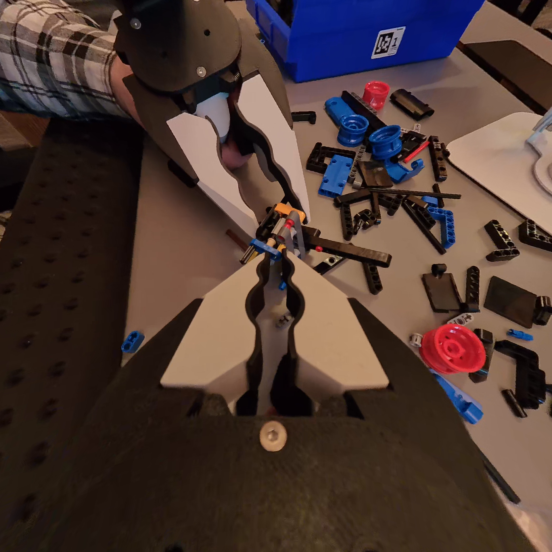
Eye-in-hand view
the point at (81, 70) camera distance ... 205 millimeters.
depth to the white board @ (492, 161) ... 257 millimeters.
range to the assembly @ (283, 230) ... 154 millimeters.
